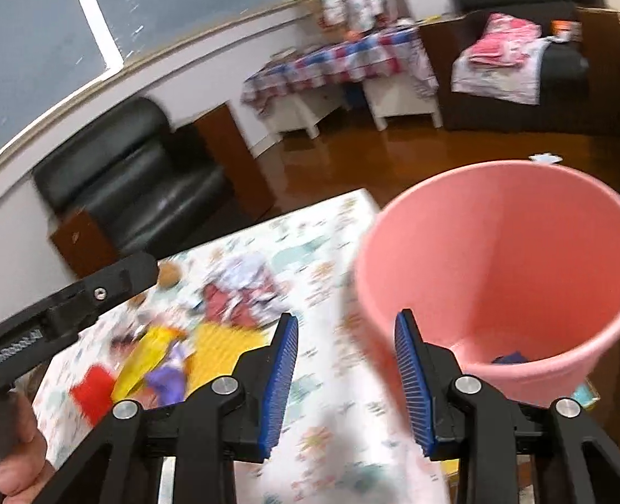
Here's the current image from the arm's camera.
Next: pixel <156, 379> or pixel <509, 91>, which is closer to the camera?
A: pixel <156, 379>
B: pixel <509, 91>
A
Next: pixel <544, 38> or pixel <136, 187>, which is closer to the camera?
A: pixel <136, 187>
B: pixel <544, 38>
B
Next: pixel <414, 6> or pixel <216, 142>, which is closer to the camera?
A: pixel <216, 142>
B: pixel <414, 6>
A
How far does pixel <156, 379> sit from pixel <136, 187>?
A: 92 centimeters
B: 58 centimeters
C: 37 centimeters
D: 146 centimeters
D
